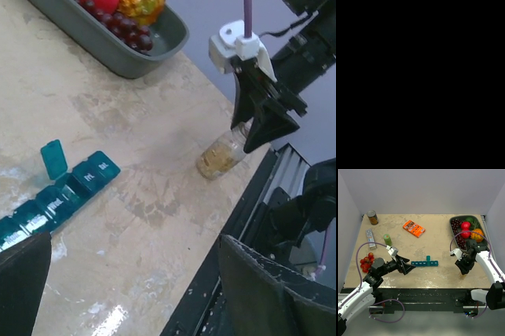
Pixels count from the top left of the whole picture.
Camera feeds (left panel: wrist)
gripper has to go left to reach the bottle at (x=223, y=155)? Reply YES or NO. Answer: NO
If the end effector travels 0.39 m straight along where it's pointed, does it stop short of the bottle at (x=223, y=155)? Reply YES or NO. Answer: NO
